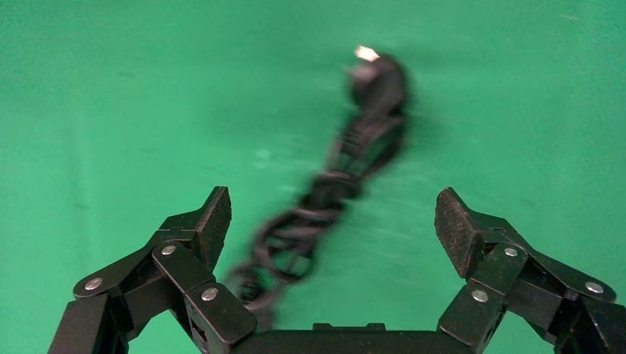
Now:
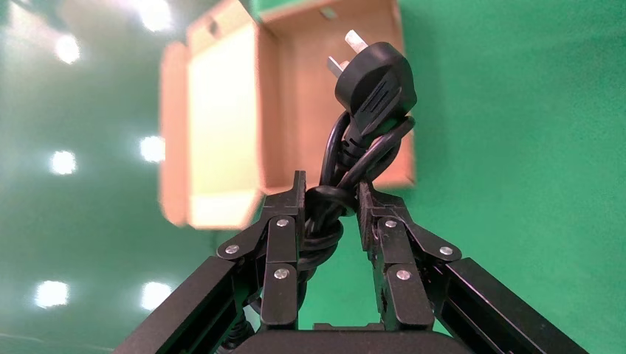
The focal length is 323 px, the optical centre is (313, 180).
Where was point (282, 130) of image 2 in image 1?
out of view
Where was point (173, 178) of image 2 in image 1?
out of view
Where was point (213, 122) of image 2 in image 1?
out of view
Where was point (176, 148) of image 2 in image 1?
out of view
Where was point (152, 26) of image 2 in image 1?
out of view
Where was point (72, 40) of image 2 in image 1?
out of view
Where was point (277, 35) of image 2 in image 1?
out of view
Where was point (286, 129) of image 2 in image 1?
out of view
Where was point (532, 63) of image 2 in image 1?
out of view
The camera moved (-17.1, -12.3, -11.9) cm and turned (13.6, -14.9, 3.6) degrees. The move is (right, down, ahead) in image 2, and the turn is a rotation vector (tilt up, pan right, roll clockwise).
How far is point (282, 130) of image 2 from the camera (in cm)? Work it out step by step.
Same point in image 1: out of view, so can't triangulate
Estimated depth ≈ 45.9 cm
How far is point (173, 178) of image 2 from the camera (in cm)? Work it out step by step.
Same point in image 1: out of view, so can't triangulate
Estimated depth ≈ 50.8 cm
